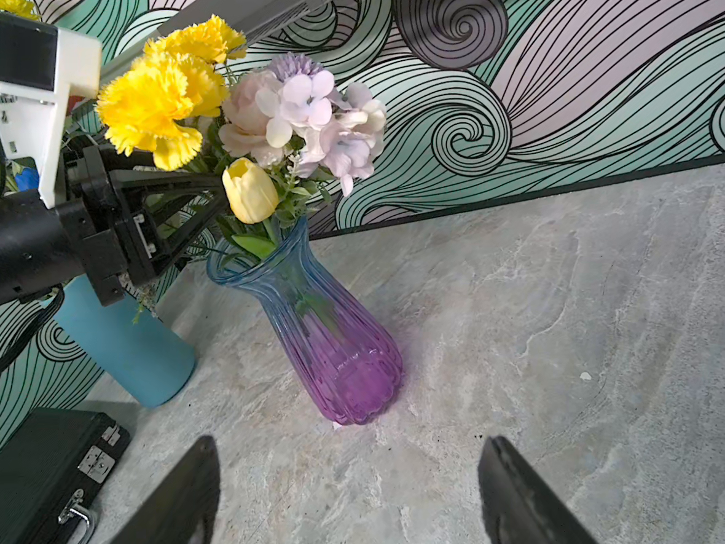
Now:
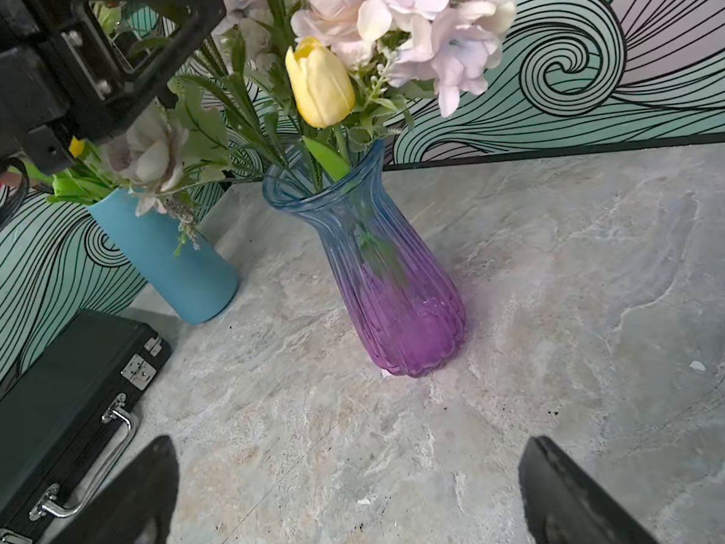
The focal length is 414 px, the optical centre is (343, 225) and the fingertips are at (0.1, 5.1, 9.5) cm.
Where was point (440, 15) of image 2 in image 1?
[325, 127]
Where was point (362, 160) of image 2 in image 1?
[289, 235]
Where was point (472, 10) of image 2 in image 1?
[351, 120]
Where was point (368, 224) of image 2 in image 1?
[302, 290]
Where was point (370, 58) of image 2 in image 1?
[279, 160]
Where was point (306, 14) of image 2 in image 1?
[229, 128]
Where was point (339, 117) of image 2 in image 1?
[266, 215]
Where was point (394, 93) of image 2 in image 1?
[305, 182]
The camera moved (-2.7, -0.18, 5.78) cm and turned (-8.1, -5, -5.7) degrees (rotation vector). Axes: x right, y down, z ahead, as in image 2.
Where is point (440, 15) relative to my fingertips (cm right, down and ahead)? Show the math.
In image 1: (325, 127)
Lens distortion: small
With the camera's turn undone = (325, 127) rotated by (8.1, 5, 5.7) degrees = (374, 63)
Disparity in x = 374 - 440 = -66 px
Pixels from centre = 374 - 343 = 31 px
Depth = (focal length * move right - pixels from centre * move ahead) / disparity = (414 * (-2.7) - 31 * 5.78) / (-66) = (-1117.8 - 179.18) / (-66) = -1296.98 / (-66) = 19.7 cm
Right of the camera ≈ 4.6 cm
Down from the camera ≈ -9.3 cm
From the fingertips = (right, down, depth) - fingertips = (4.6, -9.3, 19.7) - (0.1, 5.1, 9.5) = (4.5, -14.4, 10.2) cm
Would the fingertips close on that exact spot? no
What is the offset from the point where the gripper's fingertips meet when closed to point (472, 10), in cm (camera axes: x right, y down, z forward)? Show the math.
In image 1: (351, 120)
Lens distortion: small
With the camera's turn undone = (351, 120) rotated by (8.1, 5, 5.7) degrees = (403, 57)
Disparity in x = 403 - 472 = -69 px
Pixels from centre = 403 - 343 = 60 px
Depth = (focal length * move right - pixels from centre * move ahead) / disparity = (414 * (-2.7) - 60 * 5.78) / (-69) = (-1117.8 - 346.8) / (-69) = -1464.6 / (-69) = 21.2 cm
Right of the camera ≈ 6.6 cm
Down from the camera ≈ -10.3 cm
From the fingertips = (right, down, depth) - fingertips = (6.6, -10.3, 21.2) - (0.1, 5.1, 9.5) = (6.5, -15.4, 11.7) cm
Would the fingertips close on that exact spot? no
